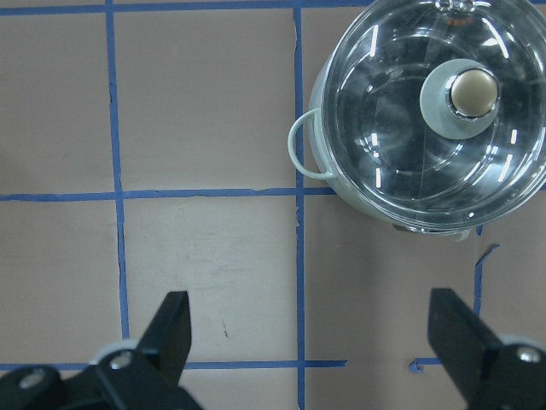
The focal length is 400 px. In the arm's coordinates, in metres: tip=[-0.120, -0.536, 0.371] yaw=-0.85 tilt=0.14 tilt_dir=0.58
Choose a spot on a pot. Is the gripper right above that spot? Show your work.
Pot: pixel (425, 117)
Going straight down, the gripper lands at: (289, 214)
Gap right in the image ≈ 0.117 m
Gap up in the image ≈ 0.101 m
Image right, in the arm's axes = (cos(yaw), sin(yaw)) = (cos(-0.85), sin(-0.85)) = (0.660, -0.751)
Image up, in the arm's axes = (-sin(yaw), cos(yaw)) = (0.751, 0.660)
Move = gap right × image right + gap up × image up = 0.117 × (0.660, -0.751) + 0.101 × (0.751, 0.660) = (0.153, -0.021) m
Goal = tip + move = (-0.120, -0.536) + (0.153, -0.021) = (0.033, -0.557) m
Distance to move = √(0.153² + (-0.021)²) = 0.154 m
Lined up (within 0.02 m)? 0.154 ≥ 0.02, so no
